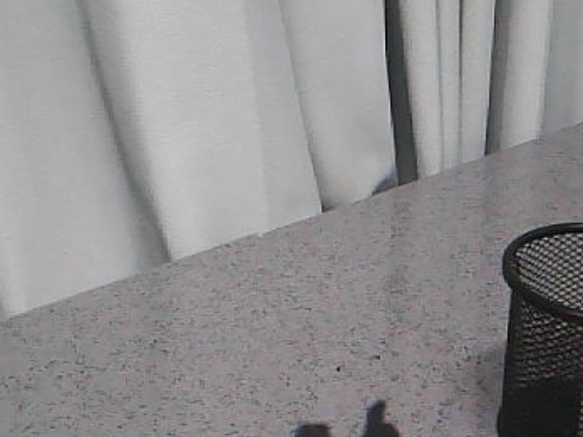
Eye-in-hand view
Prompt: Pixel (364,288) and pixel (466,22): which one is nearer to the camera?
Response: pixel (364,288)

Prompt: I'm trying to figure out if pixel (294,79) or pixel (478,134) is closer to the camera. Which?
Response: pixel (294,79)

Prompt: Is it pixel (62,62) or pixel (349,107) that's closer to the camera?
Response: pixel (62,62)

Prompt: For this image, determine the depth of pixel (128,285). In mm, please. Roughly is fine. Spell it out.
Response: five hundred sixty millimetres

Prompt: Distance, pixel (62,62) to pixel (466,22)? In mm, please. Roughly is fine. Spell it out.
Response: three hundred forty-four millimetres

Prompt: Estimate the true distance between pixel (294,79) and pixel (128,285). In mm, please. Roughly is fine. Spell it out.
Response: one hundred eighty-four millimetres

